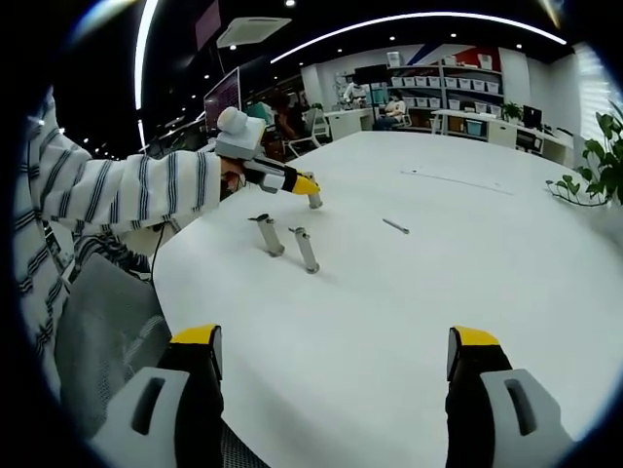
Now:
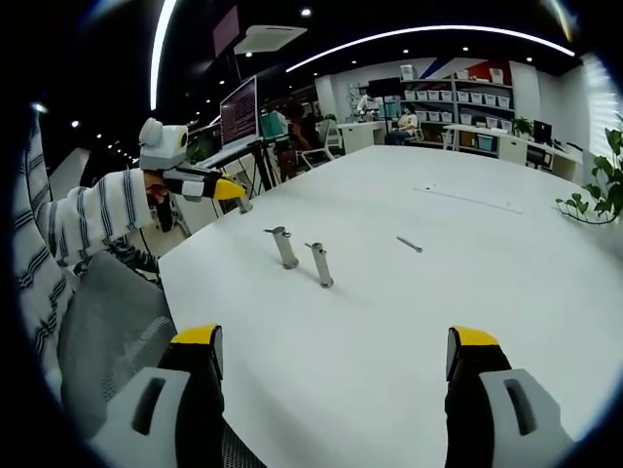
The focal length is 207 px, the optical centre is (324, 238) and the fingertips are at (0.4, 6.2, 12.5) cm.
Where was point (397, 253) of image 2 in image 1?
[384, 236]
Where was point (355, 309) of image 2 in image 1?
[343, 294]
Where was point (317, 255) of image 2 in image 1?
[301, 240]
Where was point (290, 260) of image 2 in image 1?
[276, 248]
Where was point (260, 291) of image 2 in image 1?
[247, 280]
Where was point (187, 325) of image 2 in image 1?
[185, 325]
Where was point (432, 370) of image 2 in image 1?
[427, 358]
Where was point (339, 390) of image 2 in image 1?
[332, 380]
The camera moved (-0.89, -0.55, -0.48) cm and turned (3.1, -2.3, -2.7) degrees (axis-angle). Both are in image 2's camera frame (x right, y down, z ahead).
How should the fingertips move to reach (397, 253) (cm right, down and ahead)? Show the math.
Match in image 1: (384, 236)
Lens distortion: small
Without the rotation = (384, 236) rotated by (-3.1, 2.3, 2.7) degrees = (393, 250)
Parallax in x = 393 - 397 = -4 px, too small to triangulate
Depth by eye ~ 29.7 cm
Right of the camera ~ 10.9 cm
Down from the camera ~ 2.2 cm
Offset = (right, down, depth) - fingertips = (10.9, 2.2, 29.7) - (0.4, 6.2, 12.5) = (10.5, -4.0, 17.2) cm
If I closed now, would that point be between the fingertips? no
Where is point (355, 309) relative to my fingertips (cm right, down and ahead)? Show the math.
Match in image 1: (343, 294)
Lens distortion: small
Without the rotation = (343, 294) rotated by (-3.1, 2.3, 2.7) degrees = (349, 308)
Parallax in x = 349 - 355 = -6 px, too small to triangulate
Depth by eye ~ 23.0 cm
Right of the camera ~ 3.7 cm
Down from the camera ~ 8.3 cm
Offset = (right, down, depth) - fingertips = (3.7, 8.3, 23.0) - (0.4, 6.2, 12.5) = (3.3, 2.1, 10.5) cm
If I closed now, would that point be between the fingertips? no
